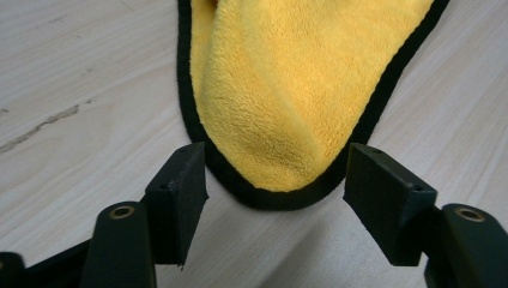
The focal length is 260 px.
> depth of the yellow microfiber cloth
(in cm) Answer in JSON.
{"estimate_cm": 17.0}
